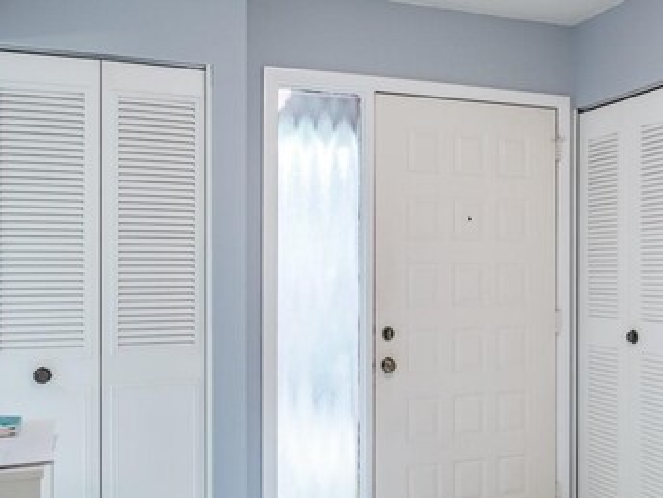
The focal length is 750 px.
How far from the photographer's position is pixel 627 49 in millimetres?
3260

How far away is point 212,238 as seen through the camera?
299 cm

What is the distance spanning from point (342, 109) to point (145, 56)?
87 centimetres

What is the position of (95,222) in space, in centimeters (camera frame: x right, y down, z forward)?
(-86, -10, 289)

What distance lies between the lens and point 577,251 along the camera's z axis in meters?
3.61

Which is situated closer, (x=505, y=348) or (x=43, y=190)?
(x=43, y=190)

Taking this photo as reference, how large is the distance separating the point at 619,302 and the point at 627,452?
0.68 m

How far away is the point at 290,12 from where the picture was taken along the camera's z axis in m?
3.27

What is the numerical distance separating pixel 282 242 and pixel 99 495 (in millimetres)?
1200

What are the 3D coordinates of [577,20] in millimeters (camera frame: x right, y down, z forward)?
(1193, -1110, 3556)

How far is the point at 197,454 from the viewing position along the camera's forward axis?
9.75ft

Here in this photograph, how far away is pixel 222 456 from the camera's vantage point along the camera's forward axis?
2989 millimetres

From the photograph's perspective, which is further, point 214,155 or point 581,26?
point 581,26

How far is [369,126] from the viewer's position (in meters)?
3.35

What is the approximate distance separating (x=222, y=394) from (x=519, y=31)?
7.13 feet

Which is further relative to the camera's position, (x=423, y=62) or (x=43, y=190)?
(x=423, y=62)

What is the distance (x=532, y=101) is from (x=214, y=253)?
5.59 ft

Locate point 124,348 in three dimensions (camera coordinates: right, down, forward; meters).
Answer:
(-0.76, 0.37, 2.91)

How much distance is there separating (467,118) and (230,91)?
1133 millimetres

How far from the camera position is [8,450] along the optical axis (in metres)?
1.72

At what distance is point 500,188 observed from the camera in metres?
3.53
